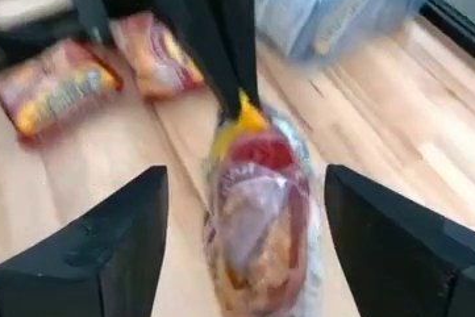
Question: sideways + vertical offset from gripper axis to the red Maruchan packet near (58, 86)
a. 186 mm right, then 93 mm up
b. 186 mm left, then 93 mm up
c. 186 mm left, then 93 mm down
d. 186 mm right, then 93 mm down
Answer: c.

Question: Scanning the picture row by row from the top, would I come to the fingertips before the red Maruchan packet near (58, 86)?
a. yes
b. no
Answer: b.

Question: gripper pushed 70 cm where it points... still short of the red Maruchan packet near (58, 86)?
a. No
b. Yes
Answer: a.

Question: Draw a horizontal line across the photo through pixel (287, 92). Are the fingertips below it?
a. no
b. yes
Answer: b.

